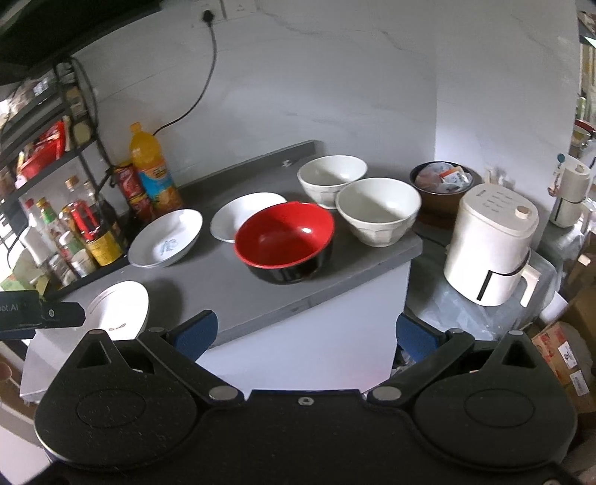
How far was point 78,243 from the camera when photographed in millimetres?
533

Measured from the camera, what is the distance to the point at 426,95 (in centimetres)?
85.3

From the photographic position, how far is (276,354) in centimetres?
51.1

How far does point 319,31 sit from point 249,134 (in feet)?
1.21

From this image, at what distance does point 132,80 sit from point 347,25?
24.22 inches

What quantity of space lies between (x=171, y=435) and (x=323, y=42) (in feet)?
2.82

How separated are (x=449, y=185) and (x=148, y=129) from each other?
890 millimetres

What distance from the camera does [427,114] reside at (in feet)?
2.97

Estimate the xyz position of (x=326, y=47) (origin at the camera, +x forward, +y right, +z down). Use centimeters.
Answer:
(64.8, 5.9, -56.6)

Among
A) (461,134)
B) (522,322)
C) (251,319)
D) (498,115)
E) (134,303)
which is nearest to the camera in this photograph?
(251,319)

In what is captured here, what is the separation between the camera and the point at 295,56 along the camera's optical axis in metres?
0.64

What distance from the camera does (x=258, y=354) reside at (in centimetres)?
49.0

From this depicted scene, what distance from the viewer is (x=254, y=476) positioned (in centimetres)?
3.3

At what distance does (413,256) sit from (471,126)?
646mm

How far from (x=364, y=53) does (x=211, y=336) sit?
2.897 feet

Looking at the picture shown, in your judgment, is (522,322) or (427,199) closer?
(522,322)

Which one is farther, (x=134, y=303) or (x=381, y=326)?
(x=381, y=326)

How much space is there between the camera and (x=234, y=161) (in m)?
0.76

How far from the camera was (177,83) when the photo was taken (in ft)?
1.86

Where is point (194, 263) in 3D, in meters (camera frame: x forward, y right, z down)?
(0.542, -0.231, 0.037)

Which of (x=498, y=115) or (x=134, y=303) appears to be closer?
(x=134, y=303)

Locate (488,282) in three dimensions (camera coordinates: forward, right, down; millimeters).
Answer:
(542, 423, 86)

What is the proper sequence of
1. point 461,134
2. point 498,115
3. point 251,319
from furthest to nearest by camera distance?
point 461,134, point 498,115, point 251,319
